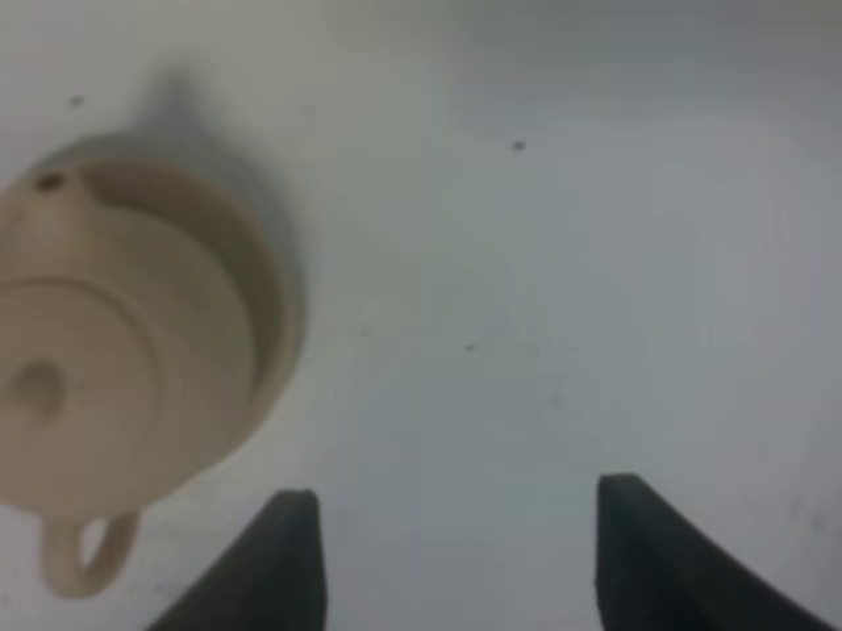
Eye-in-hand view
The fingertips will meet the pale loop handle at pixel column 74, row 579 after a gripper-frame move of 0.123 m to the left, 0.123 m down and 0.134 m forward.
